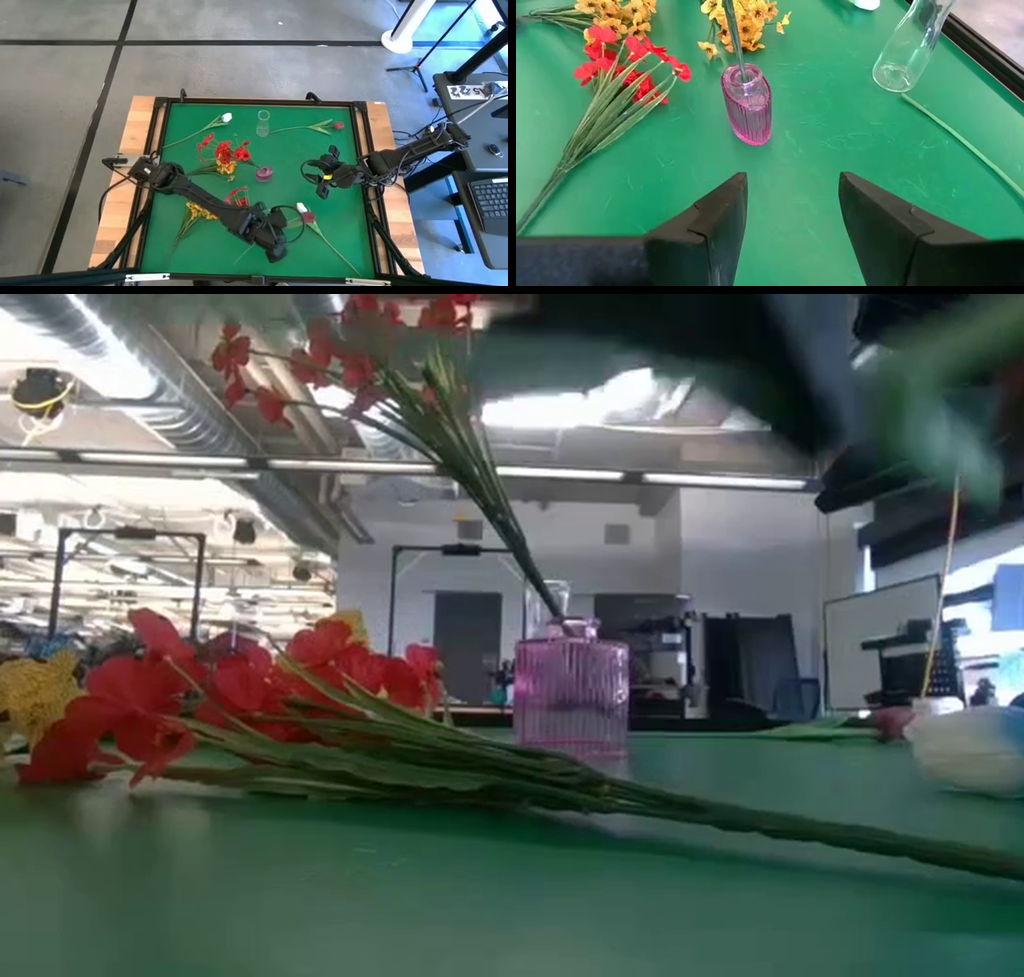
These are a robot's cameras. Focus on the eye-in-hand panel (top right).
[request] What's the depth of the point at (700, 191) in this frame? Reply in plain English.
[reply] The depth is 27.0 centimetres.
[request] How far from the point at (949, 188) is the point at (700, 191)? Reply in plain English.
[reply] They're about 26.5 centimetres apart.
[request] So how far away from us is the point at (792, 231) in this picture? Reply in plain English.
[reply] About 24.9 centimetres from the camera.
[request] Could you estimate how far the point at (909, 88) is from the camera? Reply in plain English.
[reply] Approximately 33.8 centimetres.
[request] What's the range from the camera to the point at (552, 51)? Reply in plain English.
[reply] 39.2 centimetres.
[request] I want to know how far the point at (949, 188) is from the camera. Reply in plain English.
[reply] It's about 27.2 centimetres away.
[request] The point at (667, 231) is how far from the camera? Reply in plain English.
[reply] Depth: 6.0 centimetres.
